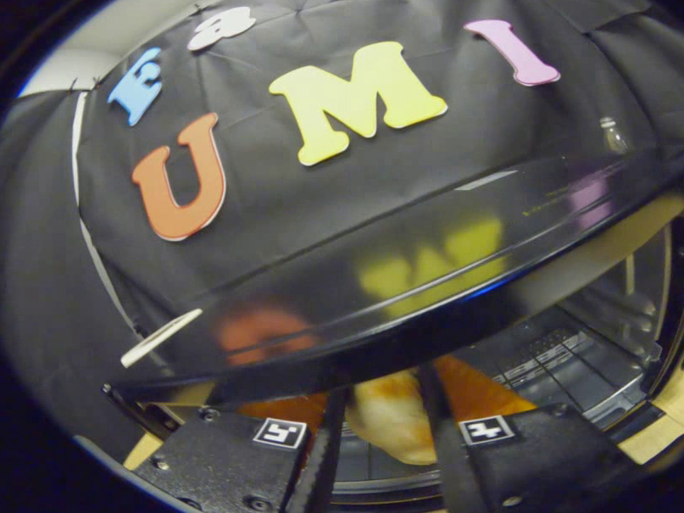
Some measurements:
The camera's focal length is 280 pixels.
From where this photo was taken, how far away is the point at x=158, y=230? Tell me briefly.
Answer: About 59.3 centimeters.
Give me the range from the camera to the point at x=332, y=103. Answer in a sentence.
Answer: That's 51.6 centimeters.
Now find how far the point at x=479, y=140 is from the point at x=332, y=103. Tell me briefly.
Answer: approx 33.7 centimeters
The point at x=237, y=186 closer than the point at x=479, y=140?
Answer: no
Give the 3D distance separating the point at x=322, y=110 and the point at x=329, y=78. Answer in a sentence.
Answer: My estimate is 10.6 centimeters.
